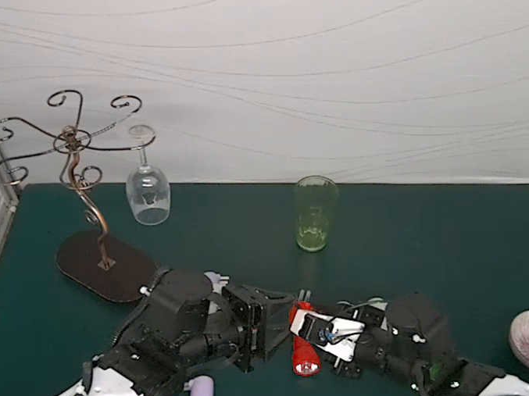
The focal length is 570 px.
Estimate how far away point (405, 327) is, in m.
0.635
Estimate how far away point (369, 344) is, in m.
0.726
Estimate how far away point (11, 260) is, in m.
1.114
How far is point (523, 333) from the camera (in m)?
0.986
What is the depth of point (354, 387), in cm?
95.1
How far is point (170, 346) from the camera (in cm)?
63.5
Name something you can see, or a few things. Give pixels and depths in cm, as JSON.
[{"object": "green glass tumbler", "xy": [317, 195], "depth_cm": 106.9}, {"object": "metal wine glass rack", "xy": [111, 267], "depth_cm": 108.6}, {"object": "clear wine glass", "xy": [150, 192], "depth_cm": 91.4}]
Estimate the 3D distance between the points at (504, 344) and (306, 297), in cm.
39.1
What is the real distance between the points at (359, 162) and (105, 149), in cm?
57.8
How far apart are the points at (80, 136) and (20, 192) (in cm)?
46.4
